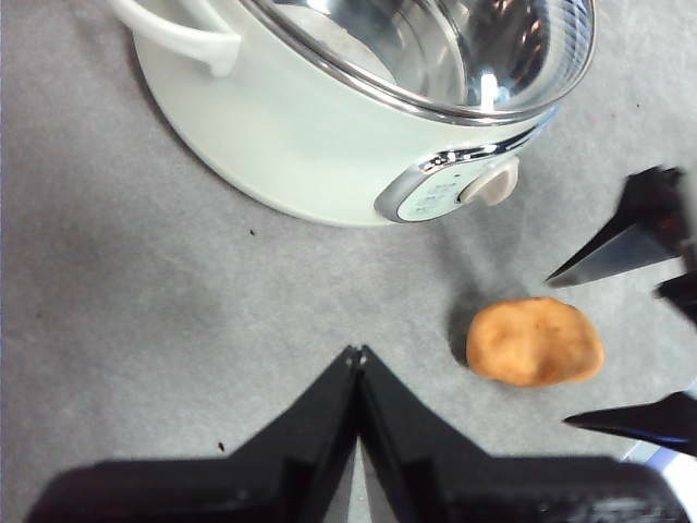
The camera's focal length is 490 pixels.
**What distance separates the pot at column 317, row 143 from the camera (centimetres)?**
The z-distance from the camera to the pot at column 317, row 143 is 23.2 cm.

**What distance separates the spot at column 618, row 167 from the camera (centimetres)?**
The z-distance from the camera to the spot at column 618, row 167 is 49.0 cm.

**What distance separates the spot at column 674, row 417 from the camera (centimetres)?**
The z-distance from the camera to the spot at column 674, row 417 is 24.1 cm.

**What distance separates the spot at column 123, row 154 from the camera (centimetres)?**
The z-distance from the camera to the spot at column 123, row 154 is 29.3 cm.

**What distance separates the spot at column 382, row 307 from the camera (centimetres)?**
The z-distance from the camera to the spot at column 382, row 307 is 32.9 cm.

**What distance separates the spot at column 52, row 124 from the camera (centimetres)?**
The z-distance from the camera to the spot at column 52, row 124 is 28.2 cm.

